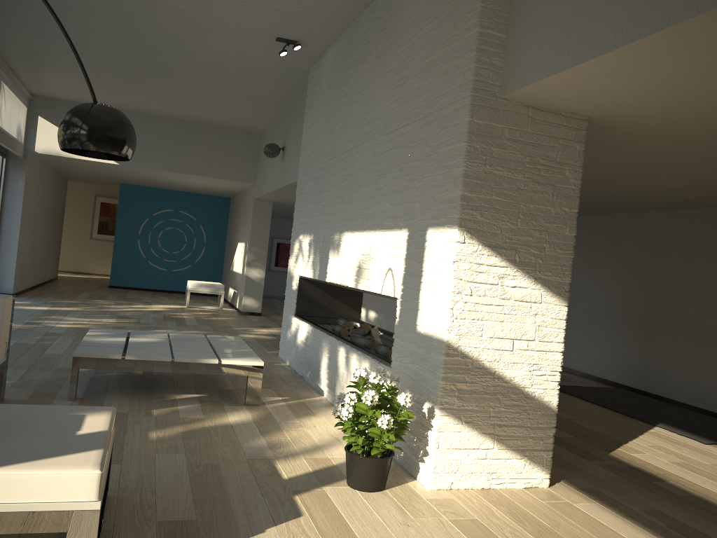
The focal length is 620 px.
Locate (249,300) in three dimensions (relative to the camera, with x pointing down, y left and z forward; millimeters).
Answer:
(657, 1826, 10415)

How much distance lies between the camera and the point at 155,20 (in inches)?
221

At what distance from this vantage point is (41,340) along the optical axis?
595 cm

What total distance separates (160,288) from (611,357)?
945cm

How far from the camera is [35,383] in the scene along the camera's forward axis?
428 centimetres

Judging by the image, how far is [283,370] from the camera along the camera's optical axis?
5769 millimetres

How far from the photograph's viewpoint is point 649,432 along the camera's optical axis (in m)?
4.80

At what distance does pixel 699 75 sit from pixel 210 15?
13.6 ft

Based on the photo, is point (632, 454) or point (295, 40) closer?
point (632, 454)

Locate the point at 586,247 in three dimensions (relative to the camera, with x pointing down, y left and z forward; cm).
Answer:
(-16, -278, 758)

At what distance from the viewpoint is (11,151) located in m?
8.49

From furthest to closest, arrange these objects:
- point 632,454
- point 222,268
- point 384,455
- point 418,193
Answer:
1. point 222,268
2. point 632,454
3. point 418,193
4. point 384,455

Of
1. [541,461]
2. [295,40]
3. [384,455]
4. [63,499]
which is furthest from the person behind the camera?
[295,40]

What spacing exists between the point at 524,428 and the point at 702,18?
2.04m

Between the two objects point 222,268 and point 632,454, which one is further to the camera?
point 222,268

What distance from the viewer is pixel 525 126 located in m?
3.13

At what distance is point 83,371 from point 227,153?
602 cm

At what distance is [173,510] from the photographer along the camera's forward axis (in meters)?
2.48

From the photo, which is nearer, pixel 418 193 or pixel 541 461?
pixel 541 461

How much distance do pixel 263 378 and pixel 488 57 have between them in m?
3.33

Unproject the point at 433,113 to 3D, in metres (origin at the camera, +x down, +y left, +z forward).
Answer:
(-0.81, -0.41, 3.41)

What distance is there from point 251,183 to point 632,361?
649 cm

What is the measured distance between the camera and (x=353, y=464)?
2.91 m
